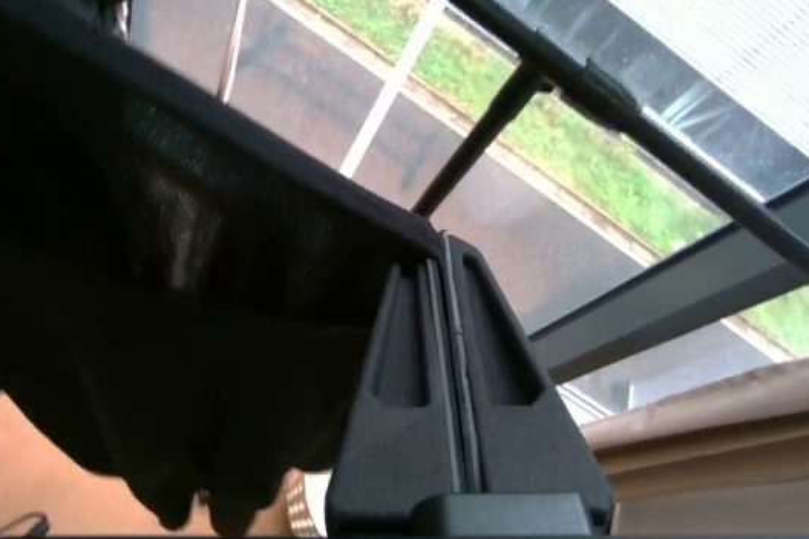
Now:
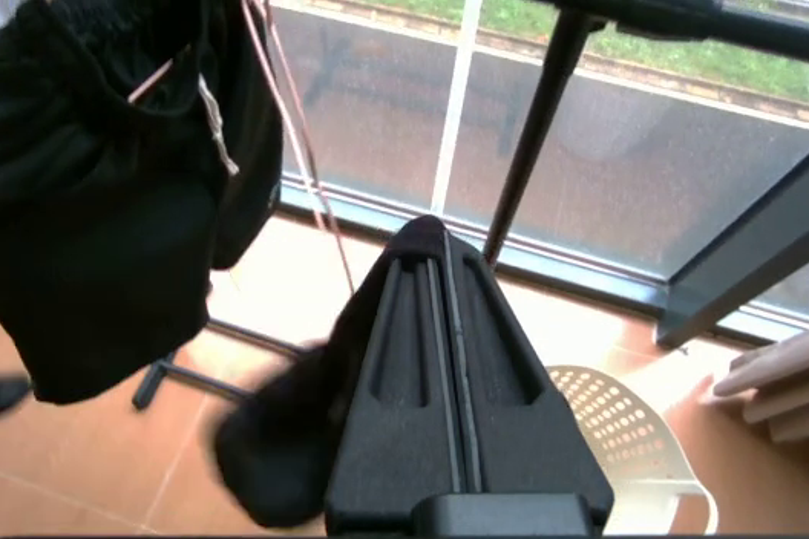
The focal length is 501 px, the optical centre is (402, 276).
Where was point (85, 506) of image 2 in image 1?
out of view
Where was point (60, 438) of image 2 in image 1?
out of view
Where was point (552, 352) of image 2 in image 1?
hidden
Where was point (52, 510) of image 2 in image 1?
out of view
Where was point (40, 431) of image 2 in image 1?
out of view
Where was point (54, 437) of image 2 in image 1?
out of view
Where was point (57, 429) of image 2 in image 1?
out of view
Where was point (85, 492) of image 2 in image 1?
out of view
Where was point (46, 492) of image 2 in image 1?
out of view
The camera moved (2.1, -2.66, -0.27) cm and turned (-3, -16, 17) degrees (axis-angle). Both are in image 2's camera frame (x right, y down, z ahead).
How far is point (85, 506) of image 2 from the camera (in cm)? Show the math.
In image 1: out of view, so can't triangulate
Depth ≈ 119.5 cm
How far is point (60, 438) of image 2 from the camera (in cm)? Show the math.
In image 1: out of view, so can't triangulate
Depth ≈ 127.8 cm
